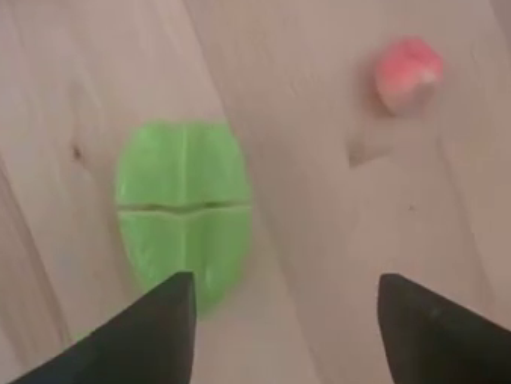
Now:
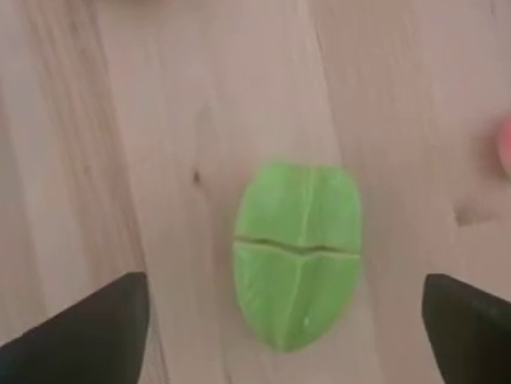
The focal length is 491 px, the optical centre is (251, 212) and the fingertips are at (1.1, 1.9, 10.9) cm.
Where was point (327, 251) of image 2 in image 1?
[215, 207]
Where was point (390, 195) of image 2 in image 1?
[279, 145]
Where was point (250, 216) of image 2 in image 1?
[129, 184]
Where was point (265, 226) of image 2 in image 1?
[144, 191]
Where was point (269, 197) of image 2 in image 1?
[146, 162]
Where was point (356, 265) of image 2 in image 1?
[248, 217]
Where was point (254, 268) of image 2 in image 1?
[142, 235]
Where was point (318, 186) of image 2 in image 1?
[193, 144]
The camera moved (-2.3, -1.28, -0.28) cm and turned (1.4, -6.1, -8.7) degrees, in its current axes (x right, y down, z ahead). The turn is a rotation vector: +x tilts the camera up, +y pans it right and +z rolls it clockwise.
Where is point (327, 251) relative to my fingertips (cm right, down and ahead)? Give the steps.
Same point in image 1: (215, 207)
Lens distortion: small
With the camera's turn undone = (215, 207) rotated by (-1.4, 6.1, 8.7) degrees = (267, 218)
Parallax in x = 267 - 327 = -60 px
Pixels from centre = 267 - 251 = 16 px
Depth = (focal length * move right - pixels from centre * move ahead) / parallax = (491 * (-2.3) - 16 * (-0.28)) / (-60) = (-1129.3 - (-4.48)) / (-60) = -1124.82 / (-60) = 18.7 cm
Right of the camera = (x - centre x) * depth / focal length = (327 - 251) * 18.7 / 491 = 2.9 cm
Down from the camera = (y - centre y) * depth / focal length = (251 - 212) * 18.7 / 491 = 1.5 cm
From the fingertips = (right, down, depth) - fingertips = (2.9, 1.5, 18.7) - (1.1, 1.9, 10.9) = (1.8, -0.4, 7.8) cm
Between the fingers? no
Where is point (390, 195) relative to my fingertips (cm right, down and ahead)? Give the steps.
Same point in image 1: (279, 145)
Lens distortion: small
With the camera's turn undone = (279, 145) rotated by (-1.4, 6.1, 8.7) degrees = (341, 165)
Parallax in x = 341 - 390 = -49 px
Pixels from centre = 341 - 251 = 90 px
Depth = (focal length * move right - pixels from centre * move ahead) / parallax = (491 * (-2.3) - 90 * (-0.28)) / (-49) = (-1129.3 - (-25.2)) / (-49) = -1104.1 / (-49) = 22.5 cm
Right of the camera = (x - centre x) * depth / focal length = (390 - 251) * 22.5 / 491 = 6.4 cm
Down from the camera = (y - centre y) * depth / focal length = (195 - 212) * 22.5 / 491 = -0.8 cm
From the fingertips = (right, down, depth) - fingertips = (6.4, -0.8, 22.5) - (1.1, 1.9, 10.9) = (5.3, -2.7, 11.6) cm
Between the fingers? no
